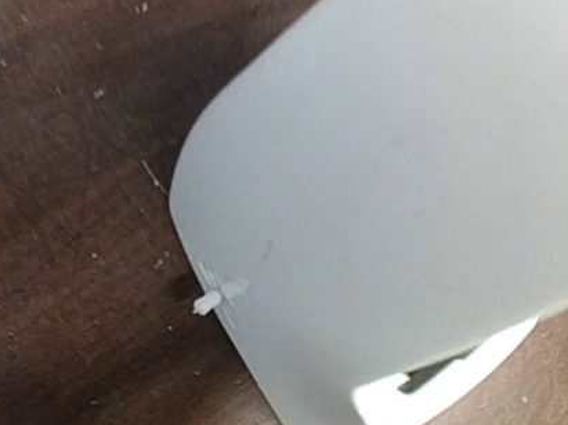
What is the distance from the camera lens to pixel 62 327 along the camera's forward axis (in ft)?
0.468

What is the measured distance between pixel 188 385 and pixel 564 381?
17.5cm

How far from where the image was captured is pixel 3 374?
0.433 feet

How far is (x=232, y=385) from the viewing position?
15.3 cm

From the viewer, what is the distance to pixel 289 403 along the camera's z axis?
0.458 ft

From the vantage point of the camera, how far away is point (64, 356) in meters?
0.140

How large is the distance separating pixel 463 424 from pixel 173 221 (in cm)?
14.2

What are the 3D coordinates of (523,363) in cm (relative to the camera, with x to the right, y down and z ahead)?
(10.8, 6.9, 18.5)

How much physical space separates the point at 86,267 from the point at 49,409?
51 millimetres

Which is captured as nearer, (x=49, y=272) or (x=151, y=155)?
(x=49, y=272)

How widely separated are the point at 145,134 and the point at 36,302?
0.244 feet

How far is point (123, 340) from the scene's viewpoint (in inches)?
5.80

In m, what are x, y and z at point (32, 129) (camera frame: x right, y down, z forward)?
(-0.097, -0.032, 0.159)

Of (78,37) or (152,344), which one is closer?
(152,344)

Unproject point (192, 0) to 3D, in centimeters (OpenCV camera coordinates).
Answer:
(-4.2, -9.7, 19.6)

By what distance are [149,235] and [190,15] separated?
101 millimetres

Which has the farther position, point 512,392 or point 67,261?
point 512,392

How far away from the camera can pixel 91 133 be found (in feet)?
0.543

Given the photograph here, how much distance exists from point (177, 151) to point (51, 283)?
68 millimetres

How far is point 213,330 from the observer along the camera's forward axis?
0.157 meters

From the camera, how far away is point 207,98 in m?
0.183
